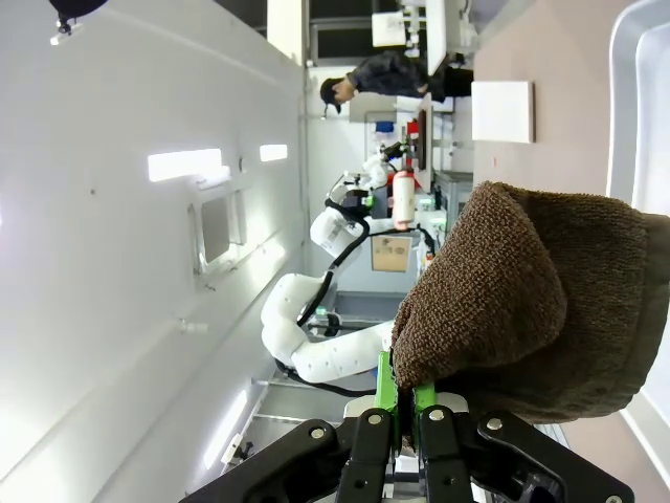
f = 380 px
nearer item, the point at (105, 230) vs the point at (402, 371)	The point at (402, 371).
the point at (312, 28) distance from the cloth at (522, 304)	6.86 m.
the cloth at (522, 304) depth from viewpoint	0.10 m.
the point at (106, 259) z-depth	1.83 m.
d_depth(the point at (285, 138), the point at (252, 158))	1.12 m.
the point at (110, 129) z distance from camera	1.77 m.
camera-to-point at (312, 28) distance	5.67 m.
